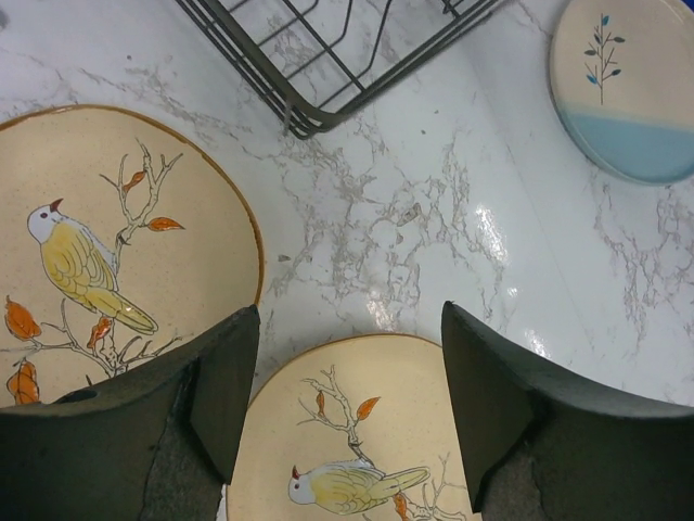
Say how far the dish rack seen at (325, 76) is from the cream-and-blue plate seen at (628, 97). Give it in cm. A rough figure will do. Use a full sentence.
A string stretched from the dish rack seen at (325, 76) to the cream-and-blue plate seen at (628, 97) would measure 29 cm.
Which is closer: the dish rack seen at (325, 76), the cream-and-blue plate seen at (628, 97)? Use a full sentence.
Of the dish rack seen at (325, 76) and the cream-and-blue plate seen at (628, 97), the lower depth value goes to the dish rack.
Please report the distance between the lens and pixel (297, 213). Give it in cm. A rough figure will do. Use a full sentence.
Measured from the camera, pixel (297, 213) is 32 cm away.
